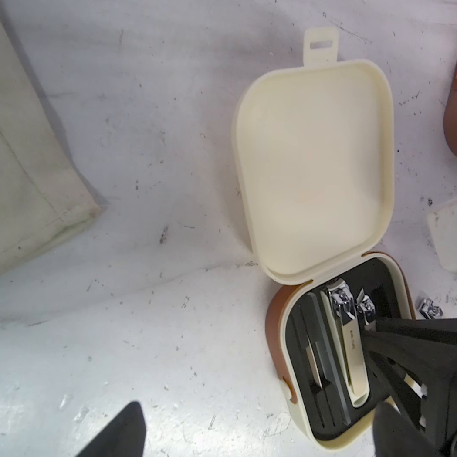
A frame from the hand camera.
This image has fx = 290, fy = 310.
TCP delta to the case seen at (314,113) (cm; use signs: + is right and down and forward) = [2.9, -7.8, 11.9]
